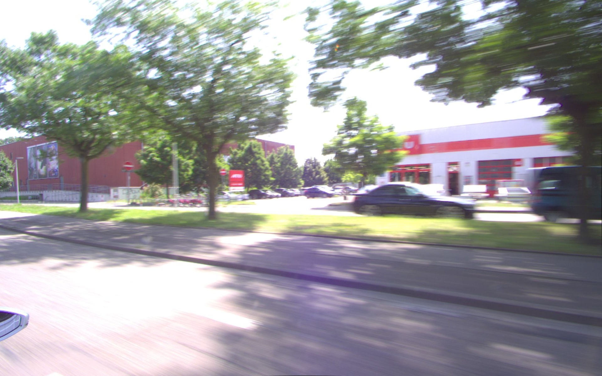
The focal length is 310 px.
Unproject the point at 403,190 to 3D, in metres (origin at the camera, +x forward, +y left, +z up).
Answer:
(12.63, -4.21, 0.12)

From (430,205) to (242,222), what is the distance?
7090mm

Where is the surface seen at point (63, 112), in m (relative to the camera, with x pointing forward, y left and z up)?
(15.31, 11.85, 3.90)

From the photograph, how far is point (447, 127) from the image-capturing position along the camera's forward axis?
31.3 metres

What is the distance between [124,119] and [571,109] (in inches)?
653

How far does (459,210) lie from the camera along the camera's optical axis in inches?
414

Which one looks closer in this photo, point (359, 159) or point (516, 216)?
point (516, 216)

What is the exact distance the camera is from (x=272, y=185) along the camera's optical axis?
59.9 metres

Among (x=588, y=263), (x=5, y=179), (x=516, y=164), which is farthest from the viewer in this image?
(x=5, y=179)

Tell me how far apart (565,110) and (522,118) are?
25848mm

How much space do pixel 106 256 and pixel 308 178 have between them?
61.8m

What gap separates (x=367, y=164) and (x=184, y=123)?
12.3 m

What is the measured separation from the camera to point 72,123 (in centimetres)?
1903

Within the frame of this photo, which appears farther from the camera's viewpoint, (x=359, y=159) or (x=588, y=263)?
(x=359, y=159)

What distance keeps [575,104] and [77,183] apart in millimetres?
63466

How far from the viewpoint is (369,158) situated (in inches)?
806

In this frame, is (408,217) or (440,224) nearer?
(440,224)

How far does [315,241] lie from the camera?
8.16 metres

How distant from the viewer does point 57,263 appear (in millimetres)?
6856

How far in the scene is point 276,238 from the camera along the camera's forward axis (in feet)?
28.5

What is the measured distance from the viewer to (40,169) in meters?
60.4

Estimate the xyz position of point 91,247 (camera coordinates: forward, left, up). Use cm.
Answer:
(929, 635, -154)

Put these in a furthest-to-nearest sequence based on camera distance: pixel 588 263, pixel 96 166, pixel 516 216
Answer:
1. pixel 96 166
2. pixel 516 216
3. pixel 588 263
